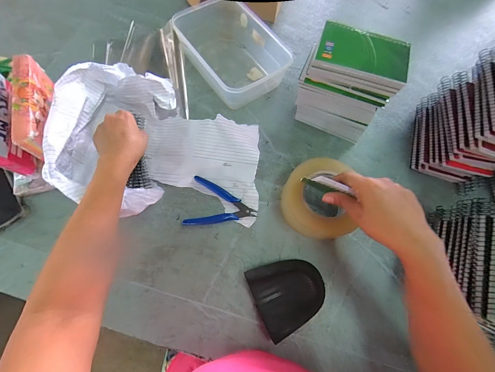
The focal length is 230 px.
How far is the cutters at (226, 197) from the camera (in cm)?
39.4
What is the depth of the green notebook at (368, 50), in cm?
33.9
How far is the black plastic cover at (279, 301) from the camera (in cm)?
34.5
